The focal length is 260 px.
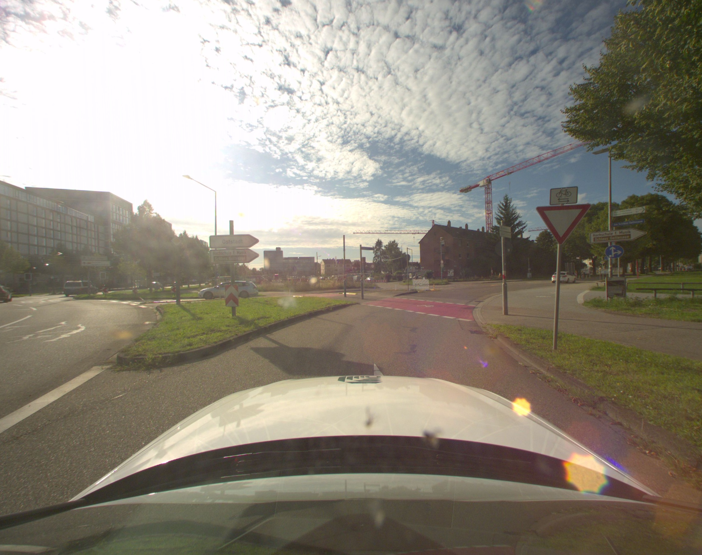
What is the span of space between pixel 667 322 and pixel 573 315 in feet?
6.94

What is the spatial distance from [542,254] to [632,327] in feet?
257

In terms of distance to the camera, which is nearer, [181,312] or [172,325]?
[172,325]

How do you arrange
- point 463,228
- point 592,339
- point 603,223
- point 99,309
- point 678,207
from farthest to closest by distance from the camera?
point 463,228
point 603,223
point 99,309
point 678,207
point 592,339

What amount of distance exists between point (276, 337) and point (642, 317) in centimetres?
1111

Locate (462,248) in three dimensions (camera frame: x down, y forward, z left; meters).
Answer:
(-6.26, 59.84, -24.26)

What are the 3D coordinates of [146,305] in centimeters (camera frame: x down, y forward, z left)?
(187, 1689, 1346)

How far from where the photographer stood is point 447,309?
11.7 m

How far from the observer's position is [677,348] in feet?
16.6

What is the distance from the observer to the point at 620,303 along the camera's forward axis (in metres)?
10.3

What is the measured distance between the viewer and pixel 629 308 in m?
9.72

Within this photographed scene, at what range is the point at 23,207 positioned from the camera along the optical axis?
75.7m

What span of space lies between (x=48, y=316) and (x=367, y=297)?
52.3 ft

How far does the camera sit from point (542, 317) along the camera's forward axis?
29.3 ft

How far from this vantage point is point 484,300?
15.6 metres

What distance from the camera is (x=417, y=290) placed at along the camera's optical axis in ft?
75.9

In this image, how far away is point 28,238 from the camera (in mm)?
76826

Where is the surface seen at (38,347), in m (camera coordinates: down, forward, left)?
(1.63, 6.09, 7.36)

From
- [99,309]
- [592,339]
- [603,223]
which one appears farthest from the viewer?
[603,223]

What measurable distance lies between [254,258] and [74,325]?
6918 millimetres

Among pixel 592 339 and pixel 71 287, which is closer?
pixel 592 339

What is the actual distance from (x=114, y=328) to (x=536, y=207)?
40.3 feet
